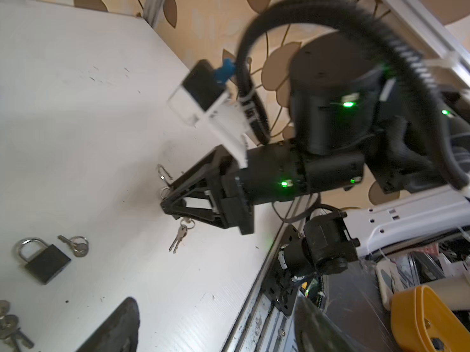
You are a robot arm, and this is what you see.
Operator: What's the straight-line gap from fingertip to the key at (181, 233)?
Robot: Distance is 0.252 m.
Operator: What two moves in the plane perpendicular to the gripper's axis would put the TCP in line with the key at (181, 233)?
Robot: The sideways and vertical offset from the gripper's axis to the key at (181, 233) is 0.055 m to the left and 0.125 m down.
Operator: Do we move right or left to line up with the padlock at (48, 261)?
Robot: Left, that's it.
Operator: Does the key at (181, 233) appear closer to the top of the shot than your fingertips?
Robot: Yes.
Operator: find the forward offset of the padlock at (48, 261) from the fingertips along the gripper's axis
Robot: The padlock at (48, 261) is 0.118 m ahead.
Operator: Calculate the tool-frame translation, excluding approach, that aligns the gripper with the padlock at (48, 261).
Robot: Shift 0.187 m to the left and 0.087 m down.
